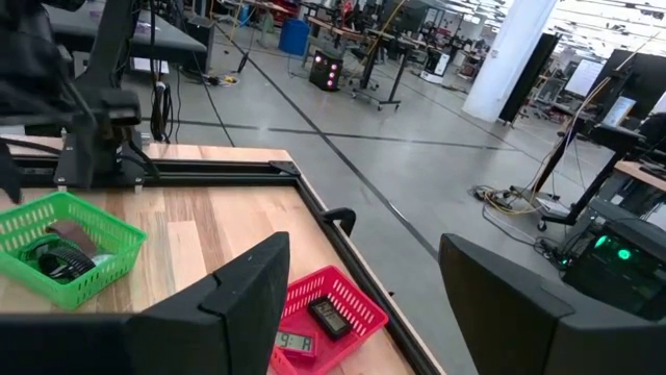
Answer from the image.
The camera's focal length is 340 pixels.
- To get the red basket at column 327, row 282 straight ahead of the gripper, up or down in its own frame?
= down
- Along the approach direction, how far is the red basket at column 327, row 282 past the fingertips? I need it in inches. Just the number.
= 12.5
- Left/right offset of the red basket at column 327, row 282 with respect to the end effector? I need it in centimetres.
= left 2.0
